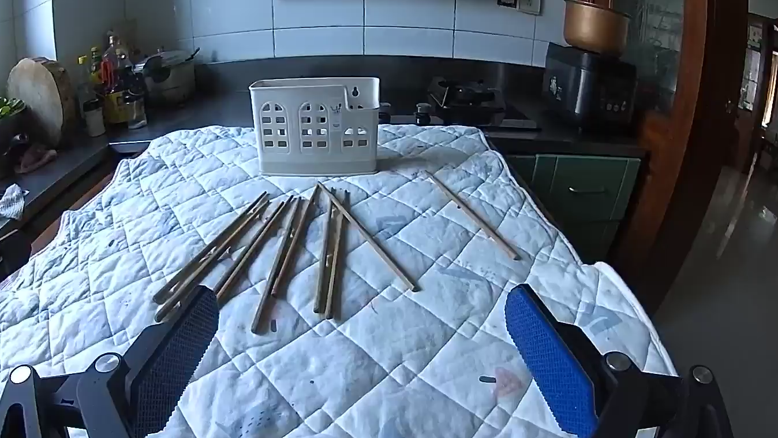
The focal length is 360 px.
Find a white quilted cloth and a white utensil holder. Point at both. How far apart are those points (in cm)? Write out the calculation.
White quilted cloth: pixel (367, 427), depth: about 20.5 cm
White utensil holder: pixel (313, 125), depth: about 51.8 cm
Difference across the image: about 26.7 cm
Depth difference = 51.8 - 20.5 = 31.3 cm
Total distance = sqrt(difference across the image^2 + depth difference^2) = sqrt(26.7^2 + 31.3^2) = 41.1 cm
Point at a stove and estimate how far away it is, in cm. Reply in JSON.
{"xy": [474, 104], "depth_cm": 98.9}
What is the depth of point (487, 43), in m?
1.19
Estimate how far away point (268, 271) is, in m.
0.35
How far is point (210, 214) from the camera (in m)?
0.45
